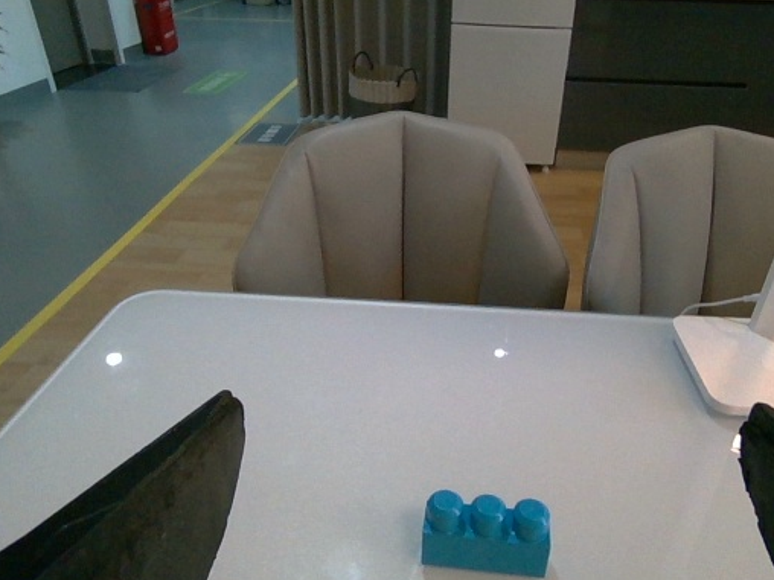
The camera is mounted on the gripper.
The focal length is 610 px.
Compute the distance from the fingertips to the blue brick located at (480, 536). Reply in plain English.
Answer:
The blue brick located at (480, 536) lies roughly 38.1 cm from the fingertips.
